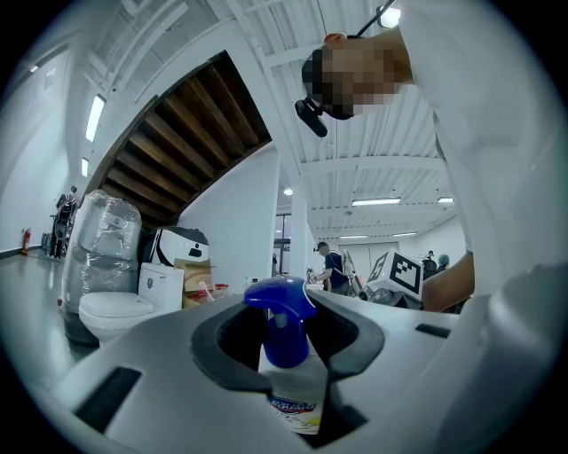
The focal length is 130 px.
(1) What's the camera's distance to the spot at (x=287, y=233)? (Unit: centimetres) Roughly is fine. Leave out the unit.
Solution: 520
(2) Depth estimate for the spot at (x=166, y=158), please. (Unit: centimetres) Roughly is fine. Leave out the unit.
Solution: 120
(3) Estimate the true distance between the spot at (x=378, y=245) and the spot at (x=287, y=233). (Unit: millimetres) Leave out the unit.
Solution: 3671
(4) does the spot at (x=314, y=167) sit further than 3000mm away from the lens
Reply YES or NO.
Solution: NO
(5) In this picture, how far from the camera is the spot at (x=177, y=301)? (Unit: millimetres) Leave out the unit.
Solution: 720
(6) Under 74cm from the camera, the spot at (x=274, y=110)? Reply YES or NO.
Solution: NO
